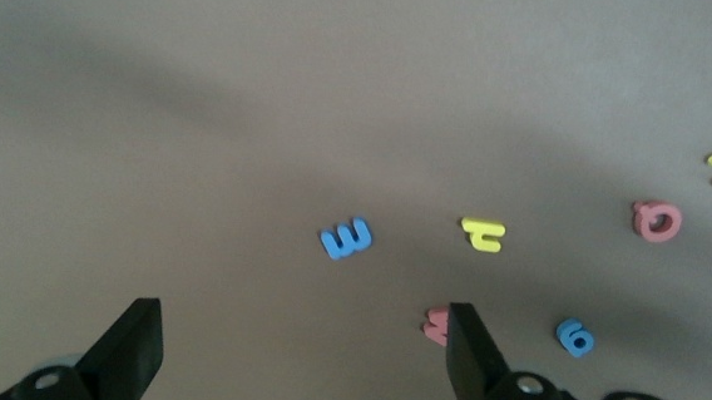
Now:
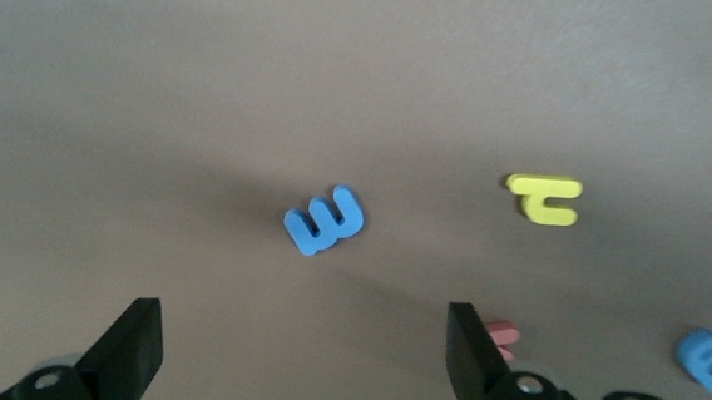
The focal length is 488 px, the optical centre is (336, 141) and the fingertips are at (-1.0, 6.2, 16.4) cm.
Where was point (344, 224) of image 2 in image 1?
[359, 241]
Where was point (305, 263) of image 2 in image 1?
[331, 265]
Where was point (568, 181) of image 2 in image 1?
[497, 225]
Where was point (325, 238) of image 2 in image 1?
[346, 249]
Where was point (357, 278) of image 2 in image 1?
[364, 277]
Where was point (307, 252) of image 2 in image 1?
[334, 257]
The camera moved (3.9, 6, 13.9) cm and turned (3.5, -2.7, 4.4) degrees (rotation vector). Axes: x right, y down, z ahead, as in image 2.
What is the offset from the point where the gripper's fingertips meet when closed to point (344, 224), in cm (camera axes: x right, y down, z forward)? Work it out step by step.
Same point in image 1: (359, 241)
Lens distortion: small
Corrected for the turn = (359, 241) rotated by (-3.5, 2.7, -4.4) degrees = (392, 270)
Parallax in x = 392 − 344 = 48 px
Pixels from centre = 392 − 336 = 56 px
Depth = (focal length × move right − pixels from centre × move ahead) ÷ parallax = (488 × 3.9 − 56 × 13.9) ÷ 48 = (1903.2 − 778.4) ÷ 48 = 1124.8 ÷ 48 = 23.4 cm
Right of the camera = (x − centre x) × depth ÷ focal length = (344 − 336) × 23.4 ÷ 488 = 0.4 cm
Down from the camera = (y − centre y) × depth ÷ focal length = (224 − 141) × 23.4 ÷ 488 = 4.0 cm
Offset = (right, down, depth) − fingertips = (0.4, 4.0, 23.4) − (-1.0, 6.2, 16.4) = (1.4, -2.2, 7.0) cm
Between the fingers? no
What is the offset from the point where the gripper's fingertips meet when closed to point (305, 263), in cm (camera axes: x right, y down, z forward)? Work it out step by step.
Same point in image 1: (331, 265)
Lens distortion: small
Corrected for the turn = (331, 265) rotated by (-3.5, 2.7, -4.4) degrees = (365, 297)
Parallax in x = 365 − 305 = 60 px
Pixels from centre = 365 − 336 = 29 px
Depth = (focal length × move right − pixels from centre × move ahead) ÷ parallax = (488 × 3.9 − 29 × 13.9) ÷ 60 = (1903.2 − 403.1) ÷ 60 = 1500.1 ÷ 60 = 25.0 cm
Right of the camera = (x − centre x) × depth ÷ focal length = (305 − 336) × 25.0 ÷ 488 = -1.6 cm
Down from the camera = (y − centre y) × depth ÷ focal length = (263 − 141) × 25.0 ÷ 488 = 6.2 cm
Offset = (right, down, depth) − fingertips = (-1.6, 6.2, 25.0) − (-1.0, 6.2, 16.4) = (-0.6, 0.0, 8.6) cm
Between the fingers? no
